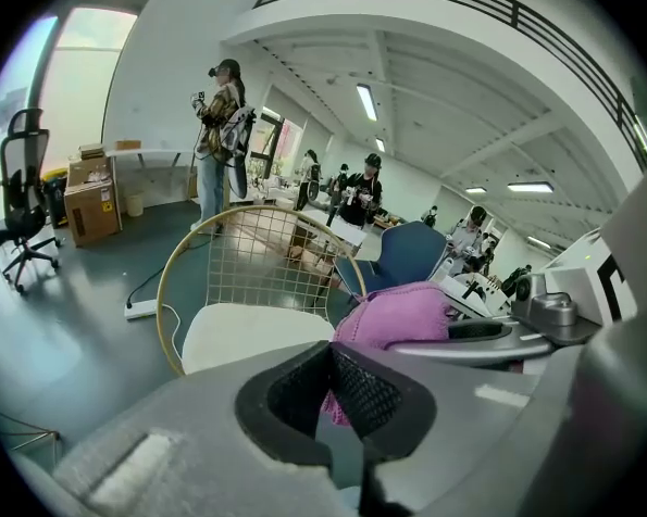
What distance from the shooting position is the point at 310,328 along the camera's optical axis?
1.557 feet

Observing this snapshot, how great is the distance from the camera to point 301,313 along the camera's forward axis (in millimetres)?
517

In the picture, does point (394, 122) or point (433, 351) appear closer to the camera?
point (433, 351)

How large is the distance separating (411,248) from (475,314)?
2.926 feet

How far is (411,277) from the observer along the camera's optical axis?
2.850ft

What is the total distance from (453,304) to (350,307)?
2.740 feet

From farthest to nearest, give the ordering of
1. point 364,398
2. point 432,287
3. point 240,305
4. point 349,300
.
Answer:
1. point 349,300
2. point 240,305
3. point 432,287
4. point 364,398

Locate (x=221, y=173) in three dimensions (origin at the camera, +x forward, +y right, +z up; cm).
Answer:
(125.8, -92.0, 77.4)

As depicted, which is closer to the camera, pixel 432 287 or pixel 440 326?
pixel 440 326

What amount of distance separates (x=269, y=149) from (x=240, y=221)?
2.166 m

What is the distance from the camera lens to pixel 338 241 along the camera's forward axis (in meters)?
0.517

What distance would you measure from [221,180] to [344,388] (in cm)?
174.6

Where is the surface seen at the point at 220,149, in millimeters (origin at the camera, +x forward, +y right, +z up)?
(1068, -834, 887)

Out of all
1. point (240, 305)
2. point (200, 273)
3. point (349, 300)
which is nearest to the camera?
point (240, 305)

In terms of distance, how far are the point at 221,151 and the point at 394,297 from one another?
5.213 ft

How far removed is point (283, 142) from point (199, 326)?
443.5 cm

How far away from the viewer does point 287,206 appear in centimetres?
375.7

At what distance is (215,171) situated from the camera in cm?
118.4

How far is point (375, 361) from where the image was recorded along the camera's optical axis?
0.073 metres

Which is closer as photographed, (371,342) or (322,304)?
(371,342)

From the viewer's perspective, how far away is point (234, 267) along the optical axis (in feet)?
4.038

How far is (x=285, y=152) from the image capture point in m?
3.758

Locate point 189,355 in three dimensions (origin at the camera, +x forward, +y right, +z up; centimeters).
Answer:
(26.6, -29.2, -20.8)
